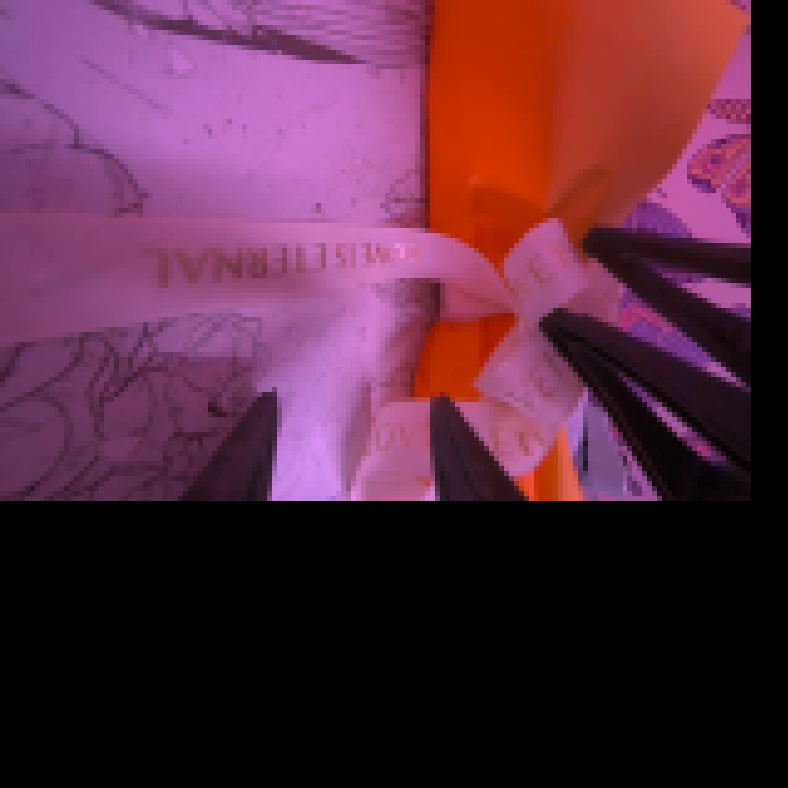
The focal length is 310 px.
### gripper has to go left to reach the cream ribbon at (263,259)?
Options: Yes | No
Yes

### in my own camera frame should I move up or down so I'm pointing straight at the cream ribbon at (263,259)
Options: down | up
up

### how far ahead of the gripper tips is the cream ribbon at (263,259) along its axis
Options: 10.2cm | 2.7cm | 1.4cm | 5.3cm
2.7cm

